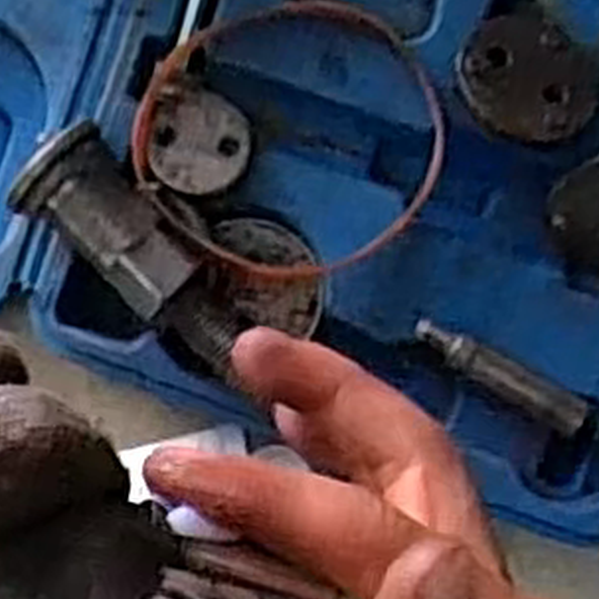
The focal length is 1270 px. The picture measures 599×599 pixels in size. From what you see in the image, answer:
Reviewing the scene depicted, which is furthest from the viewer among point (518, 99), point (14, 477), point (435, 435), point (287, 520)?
point (518, 99)

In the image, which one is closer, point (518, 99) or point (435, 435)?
point (435, 435)

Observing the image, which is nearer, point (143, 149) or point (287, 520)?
point (287, 520)

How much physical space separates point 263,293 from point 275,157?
0.042 meters

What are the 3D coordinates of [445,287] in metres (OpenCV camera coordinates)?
(0.043, -0.003, 0.381)

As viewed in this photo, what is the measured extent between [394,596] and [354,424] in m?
0.074

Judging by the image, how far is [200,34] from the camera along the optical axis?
1.270ft

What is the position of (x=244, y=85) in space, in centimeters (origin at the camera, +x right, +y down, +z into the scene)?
(-1.7, -6.4, 39.4)

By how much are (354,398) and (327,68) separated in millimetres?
139

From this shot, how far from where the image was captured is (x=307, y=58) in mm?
389

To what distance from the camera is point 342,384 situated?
28.3 cm

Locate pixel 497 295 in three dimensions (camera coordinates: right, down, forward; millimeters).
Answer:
(58, -1, 383)

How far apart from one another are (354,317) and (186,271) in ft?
0.170

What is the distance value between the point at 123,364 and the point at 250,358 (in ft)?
0.374

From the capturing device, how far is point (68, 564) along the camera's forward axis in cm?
22.3

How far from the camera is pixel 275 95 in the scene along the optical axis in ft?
1.307

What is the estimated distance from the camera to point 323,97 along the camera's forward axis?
393mm

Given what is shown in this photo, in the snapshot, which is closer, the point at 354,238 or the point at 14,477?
the point at 14,477

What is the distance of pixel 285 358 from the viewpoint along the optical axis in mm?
282

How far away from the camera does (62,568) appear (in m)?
0.223

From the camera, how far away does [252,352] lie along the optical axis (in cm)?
28.2

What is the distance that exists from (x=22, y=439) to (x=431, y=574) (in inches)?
2.85

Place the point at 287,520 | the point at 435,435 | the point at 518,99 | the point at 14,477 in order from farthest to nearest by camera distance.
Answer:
the point at 518,99
the point at 435,435
the point at 287,520
the point at 14,477
